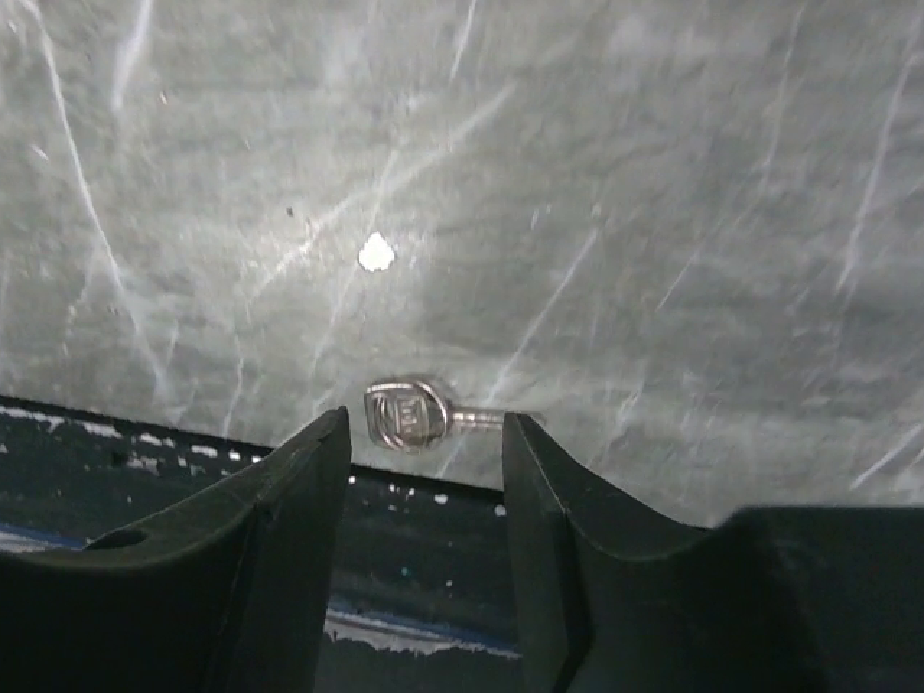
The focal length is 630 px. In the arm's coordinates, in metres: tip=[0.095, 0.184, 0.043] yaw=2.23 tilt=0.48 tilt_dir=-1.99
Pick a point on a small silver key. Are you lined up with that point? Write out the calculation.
Small silver key: at (412, 415)
Spot straight below the gripper: (461, 358)
Gap right in the image ≈ -0.015 m
Gap up in the image ≈ -0.020 m
Image right, in the arm's axes = (cos(yaw), sin(yaw)) = (cos(2.23), sin(2.23)) = (-0.612, 0.790)
Image up, in the arm's axes = (-sin(yaw), cos(yaw)) = (-0.790, -0.612)
Move = gap right · image right + gap up · image up = -0.015 · (-0.612, 0.790) + (-0.020) · (-0.790, -0.612) = (0.025, 0.000) m
Goal = tip + move = (0.095, 0.184) + (0.025, 0.000) = (0.120, 0.184) m
Length of the move = √(0.025² + 0.000²) = 0.025 m
Lined up (within 0.02 m)? 0.025 ≥ 0.02, so no
